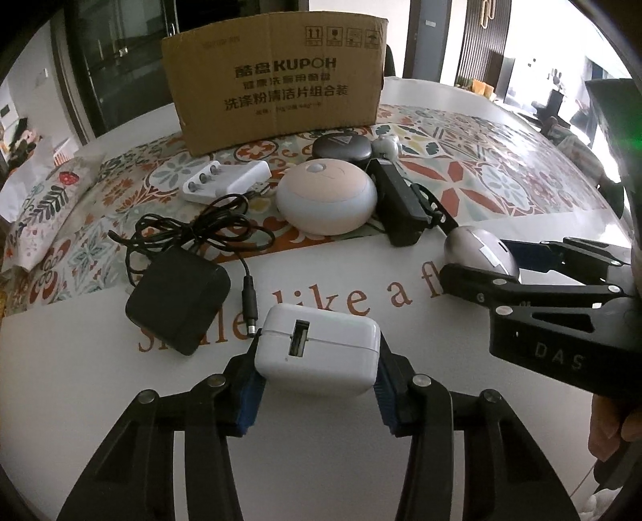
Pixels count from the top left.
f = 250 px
Depth to the spot at pixel (x=242, y=472), please. [inches] approx. 3.4 in
Distance from camera: which is greater, the white charger at (x=317, y=350) or the silver case at (x=480, y=252)? the silver case
Could you estimate how far the spot at pixel (x=462, y=133) is from the camera (inches)? approx. 11.6 in
I'm trying to figure out if the spot at pixel (x=153, y=228) or the table at (x=361, y=453) is closer to the camera. Which? the table at (x=361, y=453)
The spot at pixel (x=220, y=192) is how far from the camera (inches)? approx. 6.2 in
Camera distance of the spot at pixel (x=344, y=294) (inches)? approx. 5.6 in
Camera-to-spot at pixel (x=163, y=406) range (inches)? approx. 2.5 in
How far does the camera sit from the spot at pixel (x=185, y=373) (inches)? approx. 4.5 in
